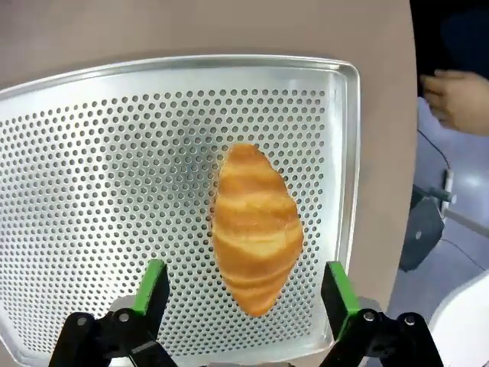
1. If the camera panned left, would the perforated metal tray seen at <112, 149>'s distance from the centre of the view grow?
No
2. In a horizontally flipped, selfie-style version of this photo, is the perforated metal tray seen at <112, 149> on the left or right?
Right
